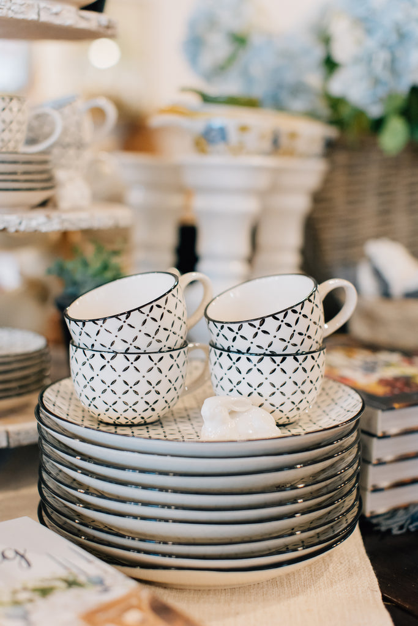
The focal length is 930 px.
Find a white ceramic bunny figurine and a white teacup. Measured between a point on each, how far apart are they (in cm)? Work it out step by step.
White ceramic bunny figurine: pixel (235, 420), depth ≈ 62.4 cm
White teacup: pixel (276, 313), depth ≈ 63.1 cm
Gap in the image plane ≈ 7.7 cm
Depth gap = 63.1 − 62.4 = 0.7 cm
Total distance = √(gap in the image plane² + depth gap²) = √(7.7² + 0.7²) = 7.7 cm
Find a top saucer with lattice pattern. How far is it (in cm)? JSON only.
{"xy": [189, 423], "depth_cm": 67.3}
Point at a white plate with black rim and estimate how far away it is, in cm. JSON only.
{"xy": [190, 461], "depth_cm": 57.6}
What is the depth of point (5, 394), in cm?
79.3
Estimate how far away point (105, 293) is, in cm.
70.2
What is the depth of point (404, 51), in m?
1.059
